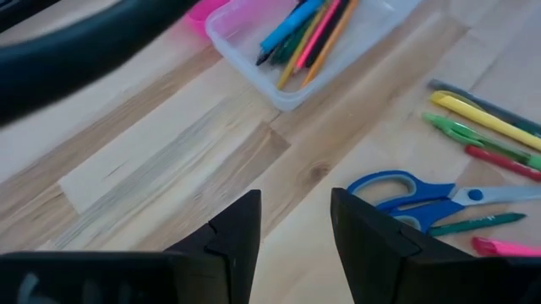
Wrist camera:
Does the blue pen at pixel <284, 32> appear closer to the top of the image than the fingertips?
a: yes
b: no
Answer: a
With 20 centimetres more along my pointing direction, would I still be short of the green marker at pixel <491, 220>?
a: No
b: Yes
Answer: a
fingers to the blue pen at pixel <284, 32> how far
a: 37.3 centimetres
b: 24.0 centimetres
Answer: b
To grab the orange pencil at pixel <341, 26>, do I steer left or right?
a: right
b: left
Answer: a
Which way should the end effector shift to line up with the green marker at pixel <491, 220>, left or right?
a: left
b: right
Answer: b
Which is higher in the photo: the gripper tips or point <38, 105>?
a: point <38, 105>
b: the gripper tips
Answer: a
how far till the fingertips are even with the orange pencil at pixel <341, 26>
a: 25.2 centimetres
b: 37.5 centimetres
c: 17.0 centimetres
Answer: a
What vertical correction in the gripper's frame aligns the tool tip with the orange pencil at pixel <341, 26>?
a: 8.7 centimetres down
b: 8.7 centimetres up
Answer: b
